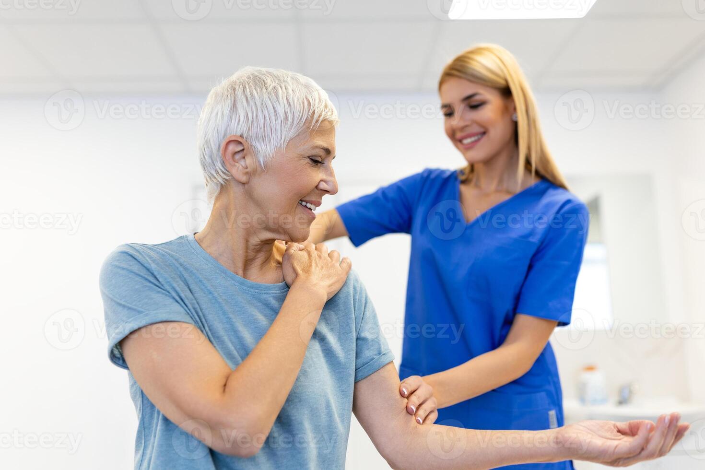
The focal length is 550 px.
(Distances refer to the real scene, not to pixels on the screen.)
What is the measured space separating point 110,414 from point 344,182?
5.48ft

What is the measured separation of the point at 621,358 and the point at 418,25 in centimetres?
194

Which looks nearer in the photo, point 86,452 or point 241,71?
point 241,71

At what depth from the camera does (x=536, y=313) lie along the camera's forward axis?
1.25 m

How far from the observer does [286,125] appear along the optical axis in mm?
937

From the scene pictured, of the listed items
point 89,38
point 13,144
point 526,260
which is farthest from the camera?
point 13,144

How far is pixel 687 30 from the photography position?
2.52 m

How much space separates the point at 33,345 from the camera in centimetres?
281

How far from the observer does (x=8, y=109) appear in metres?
2.98

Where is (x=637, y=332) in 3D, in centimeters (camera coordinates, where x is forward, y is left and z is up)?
(286, -147, -50)

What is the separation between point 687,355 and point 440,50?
1.98m

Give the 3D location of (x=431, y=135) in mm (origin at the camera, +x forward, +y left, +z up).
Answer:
(3117, -443, 557)

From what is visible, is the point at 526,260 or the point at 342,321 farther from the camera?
the point at 526,260

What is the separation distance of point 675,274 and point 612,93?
1059mm

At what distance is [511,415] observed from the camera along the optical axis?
1.28 metres

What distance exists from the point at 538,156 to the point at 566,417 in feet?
5.70

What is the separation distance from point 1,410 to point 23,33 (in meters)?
1.82

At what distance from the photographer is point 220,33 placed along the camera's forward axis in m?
2.46

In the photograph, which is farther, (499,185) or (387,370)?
(499,185)

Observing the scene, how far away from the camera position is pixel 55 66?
2.71 m

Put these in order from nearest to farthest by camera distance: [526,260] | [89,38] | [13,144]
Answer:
[526,260] → [89,38] → [13,144]

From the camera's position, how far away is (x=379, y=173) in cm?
301

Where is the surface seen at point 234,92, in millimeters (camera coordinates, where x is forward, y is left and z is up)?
(951, 202, 245)
